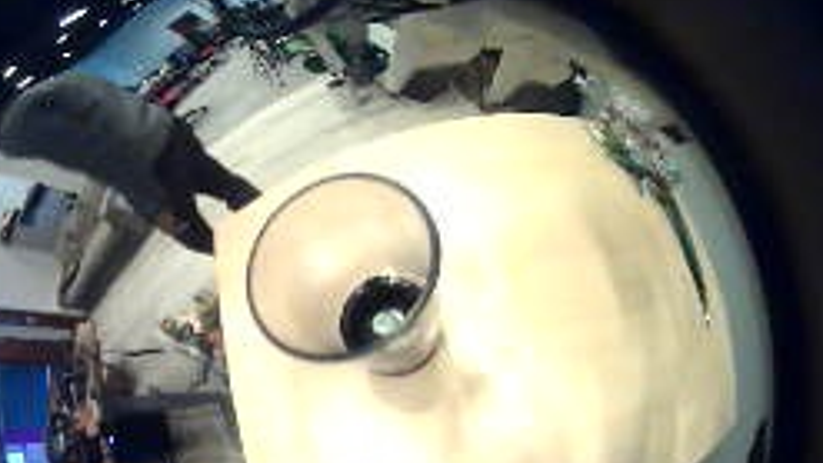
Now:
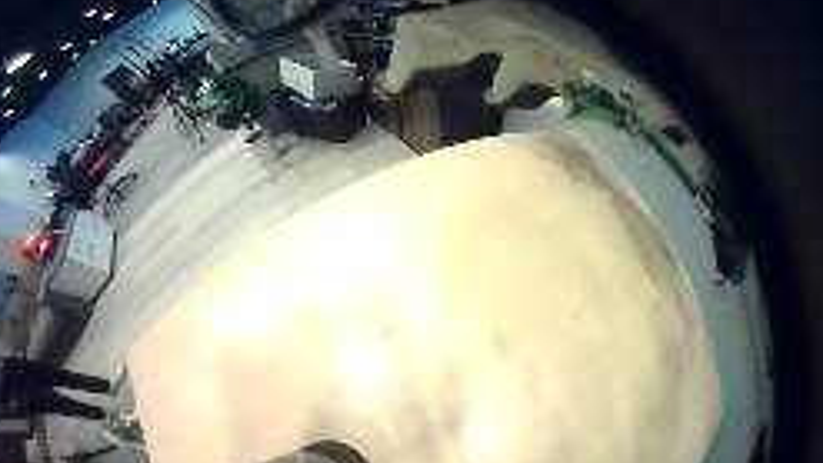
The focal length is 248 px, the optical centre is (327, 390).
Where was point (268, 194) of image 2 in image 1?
[343, 138]
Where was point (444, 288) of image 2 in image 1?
[507, 205]
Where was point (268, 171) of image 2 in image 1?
[346, 117]
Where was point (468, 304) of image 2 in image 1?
[524, 219]
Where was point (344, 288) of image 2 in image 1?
[428, 190]
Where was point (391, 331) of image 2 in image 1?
[463, 225]
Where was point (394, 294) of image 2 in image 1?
[468, 201]
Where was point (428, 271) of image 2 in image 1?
[495, 191]
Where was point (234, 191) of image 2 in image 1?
[311, 130]
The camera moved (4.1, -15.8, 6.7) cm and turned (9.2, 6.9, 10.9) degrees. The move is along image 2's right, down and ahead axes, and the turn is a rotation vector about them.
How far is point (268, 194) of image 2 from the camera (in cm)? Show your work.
Match in image 1: (343, 138)
Lens distortion: too large to triangulate
Depth ≈ 124.2 cm
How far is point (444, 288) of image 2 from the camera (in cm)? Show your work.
Match in image 1: (507, 205)
Lens distortion: too large to triangulate
Depth ≈ 28.5 cm
